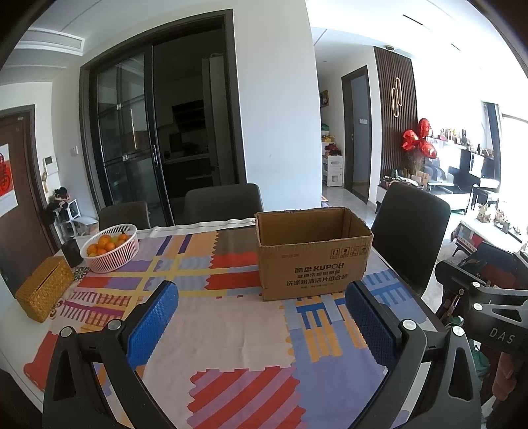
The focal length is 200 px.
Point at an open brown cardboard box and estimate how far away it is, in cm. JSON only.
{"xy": [313, 254], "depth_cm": 36.7}
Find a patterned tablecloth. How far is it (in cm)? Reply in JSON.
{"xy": [231, 330], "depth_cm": 36.2}
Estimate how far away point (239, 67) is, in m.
1.15
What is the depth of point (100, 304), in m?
0.40
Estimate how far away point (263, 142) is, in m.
1.42
